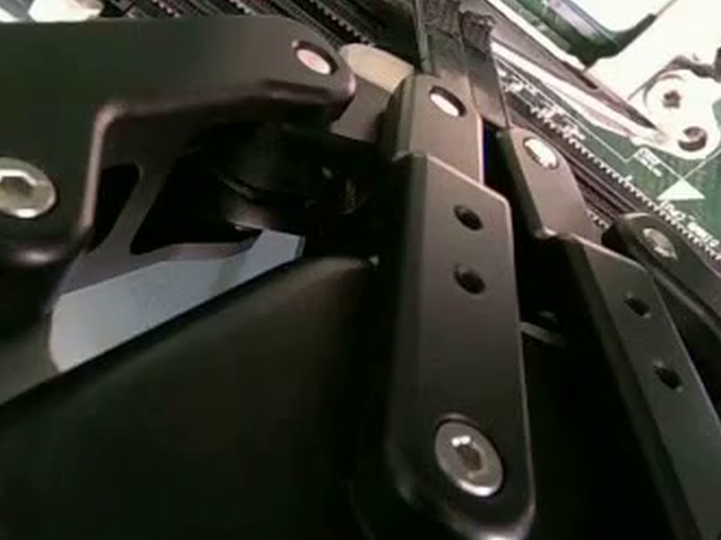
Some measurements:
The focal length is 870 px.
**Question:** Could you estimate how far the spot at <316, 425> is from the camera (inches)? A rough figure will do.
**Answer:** 3

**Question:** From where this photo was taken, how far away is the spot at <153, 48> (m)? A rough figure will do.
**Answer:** 0.10

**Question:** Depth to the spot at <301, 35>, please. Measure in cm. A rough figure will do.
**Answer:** 12

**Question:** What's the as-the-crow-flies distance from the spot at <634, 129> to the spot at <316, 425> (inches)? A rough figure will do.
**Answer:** 4

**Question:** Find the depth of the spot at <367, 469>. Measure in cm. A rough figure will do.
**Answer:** 7

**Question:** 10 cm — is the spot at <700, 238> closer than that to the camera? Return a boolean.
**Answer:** False

